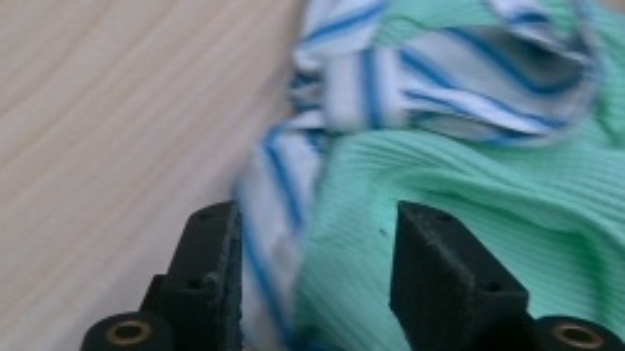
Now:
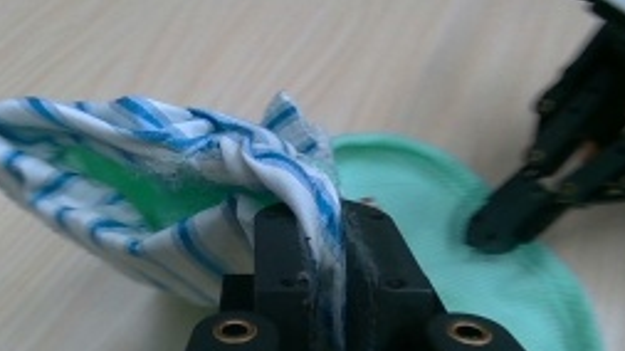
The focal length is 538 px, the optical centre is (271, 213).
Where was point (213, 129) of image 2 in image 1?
moved
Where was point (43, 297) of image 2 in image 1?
[166, 226]
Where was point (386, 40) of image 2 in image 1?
out of view
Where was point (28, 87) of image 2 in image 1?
out of view
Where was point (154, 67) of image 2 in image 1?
out of view
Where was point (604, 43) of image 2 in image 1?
out of view
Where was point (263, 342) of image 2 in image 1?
on the gripper
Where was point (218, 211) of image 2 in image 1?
moved
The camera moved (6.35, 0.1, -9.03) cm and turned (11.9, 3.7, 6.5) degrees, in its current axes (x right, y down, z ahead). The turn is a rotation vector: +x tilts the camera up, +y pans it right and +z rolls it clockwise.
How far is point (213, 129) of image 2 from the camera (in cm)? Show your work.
In image 1: it moved, so can't triangulate
Estimated depth ≈ 12.6 cm
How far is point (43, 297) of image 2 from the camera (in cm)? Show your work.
In image 1: (166, 226)
Lens distortion: small
Without the rotation = (166, 226) rotated by (-11.9, -3.7, -6.5) degrees = (134, 355)
Parallax in x = 134 - 43 = 91 px
Pixels from centre = 134 - 271 = -137 px
Depth = (focal length · move right - pixels from centre · move ahead) / parallax = (538 · 6.35 - (-137) · (-9.03)) / 91 = (3416.3 - 1237.11) / 91 = 2179.19 / 91 = 23.9 cm
